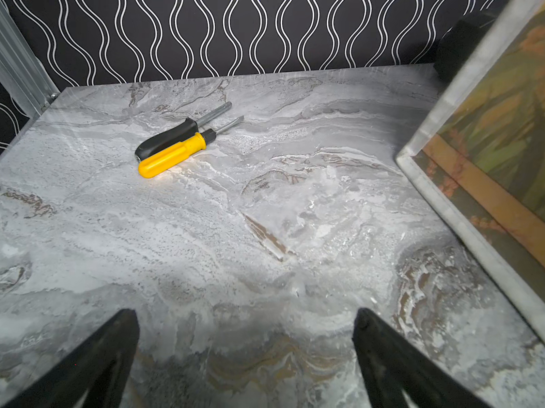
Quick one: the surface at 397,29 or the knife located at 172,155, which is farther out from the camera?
the surface at 397,29
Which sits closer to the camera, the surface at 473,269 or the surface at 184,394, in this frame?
the surface at 184,394
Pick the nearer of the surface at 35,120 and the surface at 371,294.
the surface at 371,294
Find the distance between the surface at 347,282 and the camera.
17.4 centimeters
